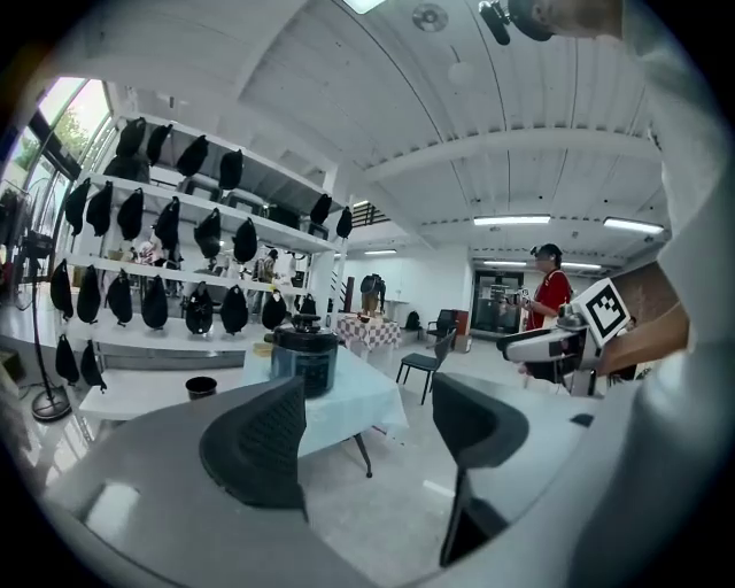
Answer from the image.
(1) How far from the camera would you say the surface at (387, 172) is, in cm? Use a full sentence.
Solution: Seen from the camera, the surface at (387, 172) lies at a depth of 208.5 centimeters.
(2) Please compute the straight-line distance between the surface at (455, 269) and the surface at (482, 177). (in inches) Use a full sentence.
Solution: Going straight from the surface at (455, 269) to the surface at (482, 177) covers 109.5 inches.
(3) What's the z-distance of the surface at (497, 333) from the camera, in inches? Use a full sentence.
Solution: Measured from the camera, the surface at (497, 333) is 183.1 inches away.
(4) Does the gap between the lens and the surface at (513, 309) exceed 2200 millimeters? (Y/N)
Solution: Y.
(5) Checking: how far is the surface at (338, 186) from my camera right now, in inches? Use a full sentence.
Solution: The camera sees the surface at (338, 186) at a depth of 77.3 inches.
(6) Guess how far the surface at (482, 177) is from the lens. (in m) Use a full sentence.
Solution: The distance between the lens and the surface at (482, 177) is 1.908 meters.
